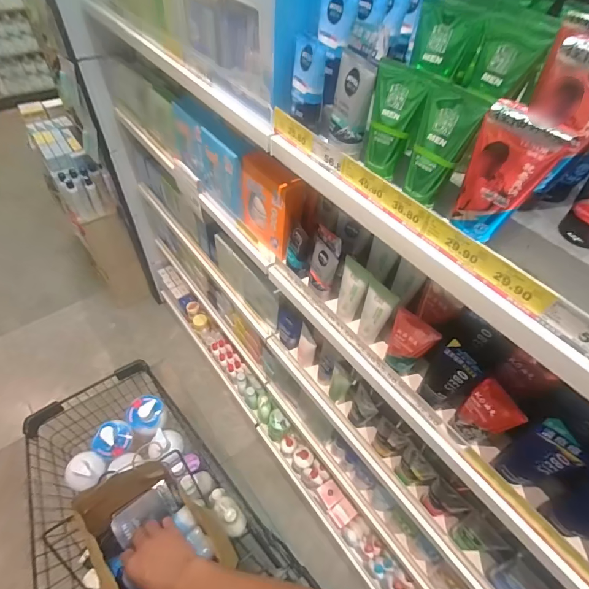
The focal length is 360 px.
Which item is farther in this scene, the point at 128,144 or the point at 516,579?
the point at 128,144

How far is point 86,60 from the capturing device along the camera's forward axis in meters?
1.15

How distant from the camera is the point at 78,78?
45.19 inches

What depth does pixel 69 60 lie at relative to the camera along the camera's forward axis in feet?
3.63

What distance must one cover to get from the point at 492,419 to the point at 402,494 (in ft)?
1.40

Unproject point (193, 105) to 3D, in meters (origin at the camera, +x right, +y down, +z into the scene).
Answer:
(-0.229, -0.430, 0.809)

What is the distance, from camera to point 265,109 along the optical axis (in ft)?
1.83

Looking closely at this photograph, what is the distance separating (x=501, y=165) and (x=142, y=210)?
156.1 centimetres

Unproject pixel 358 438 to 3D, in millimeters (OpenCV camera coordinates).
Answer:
(155, 352, 868)

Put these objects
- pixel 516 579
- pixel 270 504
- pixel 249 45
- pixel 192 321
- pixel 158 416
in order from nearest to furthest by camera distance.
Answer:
1. pixel 249 45
2. pixel 516 579
3. pixel 158 416
4. pixel 270 504
5. pixel 192 321

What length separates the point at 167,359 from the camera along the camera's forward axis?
194.4 centimetres

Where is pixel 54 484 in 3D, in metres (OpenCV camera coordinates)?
(-0.612, 0.484, 0.906)

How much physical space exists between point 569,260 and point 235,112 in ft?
1.77

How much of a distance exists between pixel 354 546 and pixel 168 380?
108.1cm

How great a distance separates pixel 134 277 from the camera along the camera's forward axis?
1905mm

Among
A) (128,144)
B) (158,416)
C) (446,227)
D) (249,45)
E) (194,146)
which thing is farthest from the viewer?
(128,144)

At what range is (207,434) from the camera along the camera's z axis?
1748 millimetres

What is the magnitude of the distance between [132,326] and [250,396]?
870 millimetres

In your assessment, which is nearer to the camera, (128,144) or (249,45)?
(249,45)

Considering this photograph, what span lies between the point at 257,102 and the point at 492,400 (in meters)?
0.57

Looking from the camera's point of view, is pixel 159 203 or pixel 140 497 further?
pixel 159 203

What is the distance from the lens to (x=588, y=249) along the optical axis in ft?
1.20

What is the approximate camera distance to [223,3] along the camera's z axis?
53.0 cm
